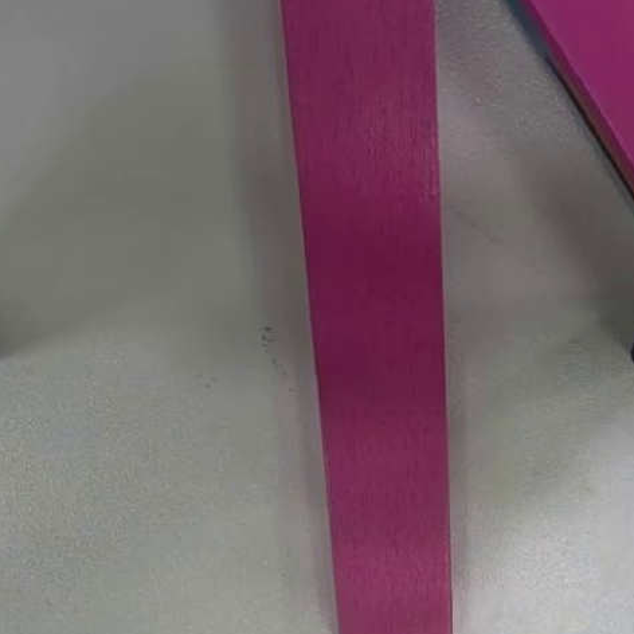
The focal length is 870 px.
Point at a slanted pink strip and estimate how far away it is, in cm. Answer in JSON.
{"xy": [375, 304], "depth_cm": 11.5}
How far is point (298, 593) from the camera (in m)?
0.141
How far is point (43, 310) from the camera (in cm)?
12.3
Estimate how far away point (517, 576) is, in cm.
13.9
